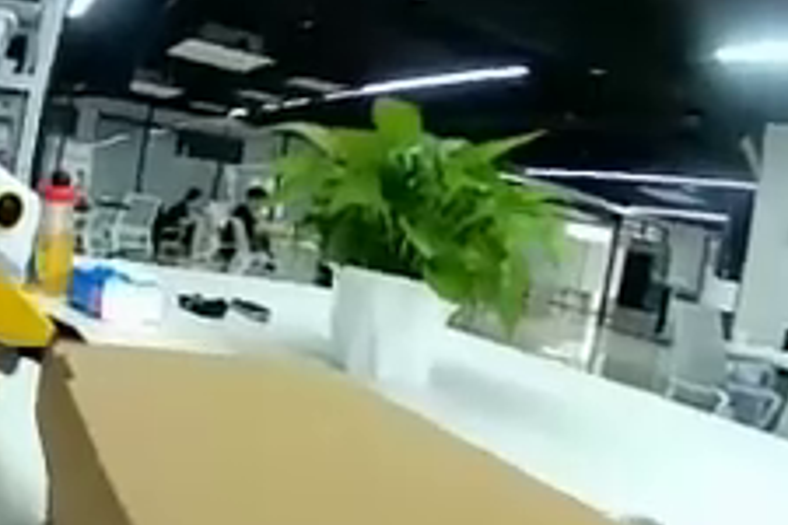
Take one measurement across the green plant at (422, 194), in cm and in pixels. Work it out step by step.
Actual size ≈ 35.4 cm
Endpoints: (296, 148), (559, 245)
Size in the image = √((559 − 296)² + (245 − 148)²) = 280 px
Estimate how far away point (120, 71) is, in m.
5.416
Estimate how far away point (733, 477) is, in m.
0.684
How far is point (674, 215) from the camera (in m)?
5.346
